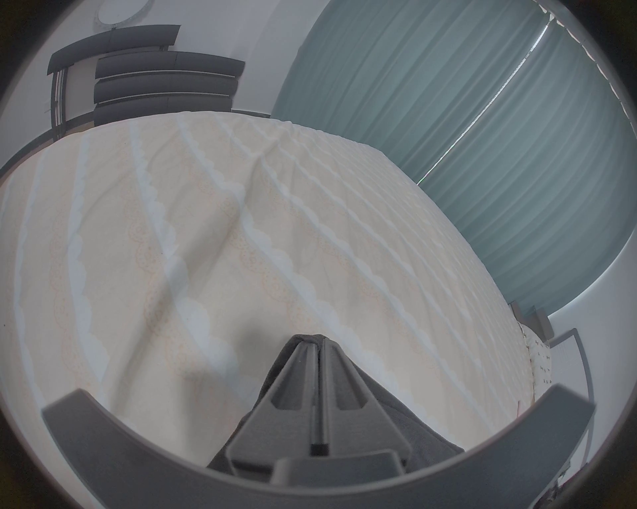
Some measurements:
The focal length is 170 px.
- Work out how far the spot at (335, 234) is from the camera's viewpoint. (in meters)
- around 0.197 m
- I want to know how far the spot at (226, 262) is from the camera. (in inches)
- around 4.6 in
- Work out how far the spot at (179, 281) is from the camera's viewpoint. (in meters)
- around 0.087 m
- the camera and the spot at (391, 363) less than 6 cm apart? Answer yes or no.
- no
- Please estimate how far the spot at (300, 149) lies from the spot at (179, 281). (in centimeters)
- around 31.4 cm
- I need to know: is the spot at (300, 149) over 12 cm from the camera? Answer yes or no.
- yes
